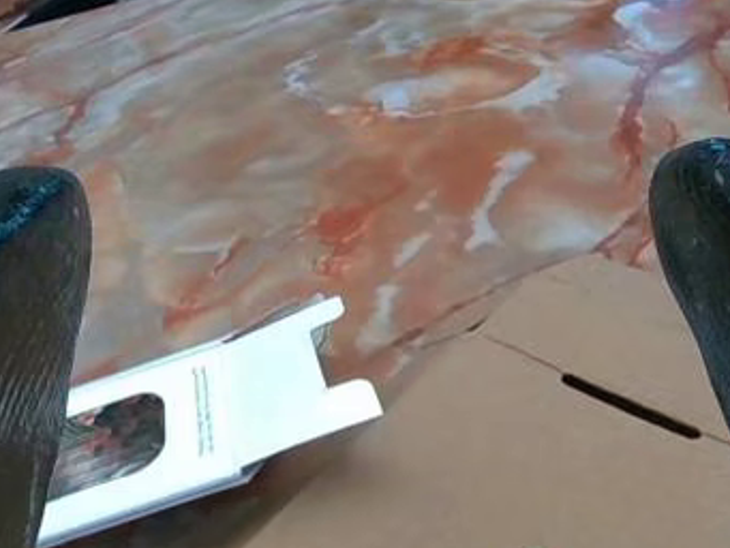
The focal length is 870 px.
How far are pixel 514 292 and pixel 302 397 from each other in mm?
80

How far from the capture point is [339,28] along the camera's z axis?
0.594 m

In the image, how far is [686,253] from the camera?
96 mm

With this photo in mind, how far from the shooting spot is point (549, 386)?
239 millimetres

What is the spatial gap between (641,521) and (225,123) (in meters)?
0.371

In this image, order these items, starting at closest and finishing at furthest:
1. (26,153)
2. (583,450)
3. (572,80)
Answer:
(583,450) < (572,80) < (26,153)

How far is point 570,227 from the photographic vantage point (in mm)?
320

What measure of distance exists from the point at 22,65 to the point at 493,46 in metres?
0.480

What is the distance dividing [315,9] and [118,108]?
16.9cm

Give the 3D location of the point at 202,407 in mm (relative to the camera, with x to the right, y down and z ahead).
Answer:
(-46, 37, 240)

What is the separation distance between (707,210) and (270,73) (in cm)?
49.6

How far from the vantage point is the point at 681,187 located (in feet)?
0.314

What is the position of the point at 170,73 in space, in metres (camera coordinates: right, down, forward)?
(-0.143, -0.147, 0.623)

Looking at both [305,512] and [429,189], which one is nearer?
[305,512]

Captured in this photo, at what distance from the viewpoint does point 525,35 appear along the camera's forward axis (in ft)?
1.600

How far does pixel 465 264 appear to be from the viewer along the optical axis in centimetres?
31.9

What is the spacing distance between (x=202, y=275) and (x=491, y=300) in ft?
0.429

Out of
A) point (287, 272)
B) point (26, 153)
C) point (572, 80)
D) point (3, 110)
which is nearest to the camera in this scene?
point (287, 272)

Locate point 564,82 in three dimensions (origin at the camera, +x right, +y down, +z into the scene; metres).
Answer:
(0.095, -0.093, 0.424)

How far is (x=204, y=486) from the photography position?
217mm

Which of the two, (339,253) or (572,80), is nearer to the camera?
(339,253)

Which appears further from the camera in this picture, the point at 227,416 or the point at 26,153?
the point at 26,153

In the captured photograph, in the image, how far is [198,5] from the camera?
2.512ft
